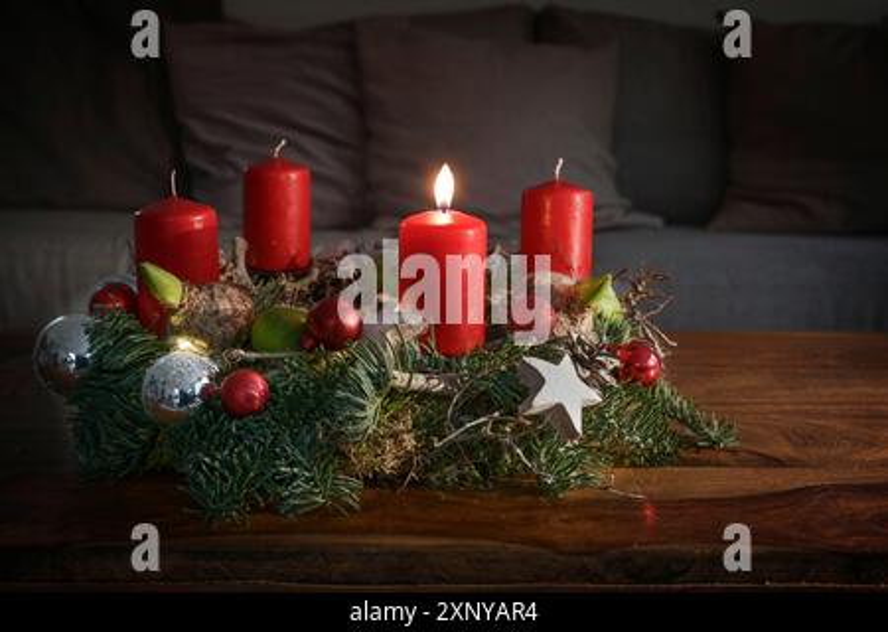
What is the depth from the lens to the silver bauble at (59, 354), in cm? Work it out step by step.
Opposite edges: (64, 315), (63, 394)
True size parallel to the image plane ≈ 6.7 cm
Size in pixels = √((64 - 63)² + (394 - 315)²) = 79 px
Focal length ≈ 1210 px
Distance from the camera = focal length · true size / size in pixels = 1210 · 6.7 / 79 = 102.6 cm
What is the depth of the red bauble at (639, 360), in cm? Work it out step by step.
Opposite edges: (640, 339), (640, 385)
True size parallel to the image plane ≈ 3.6 cm
Size in pixels = 385 - 339 = 46 px
Distance from the camera = focal length · true size / size in pixels = 1210 · 3.6 / 46 = 94.7 cm
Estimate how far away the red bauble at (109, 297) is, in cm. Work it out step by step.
Opposite edges: (87, 302), (137, 302)
True size parallel to the image plane ≈ 4.5 cm
Size in pixels = 137 - 87 = 50 px
Distance from the camera = focal length · true size / size in pixels = 1210 · 4.5 / 50 = 108.9 cm
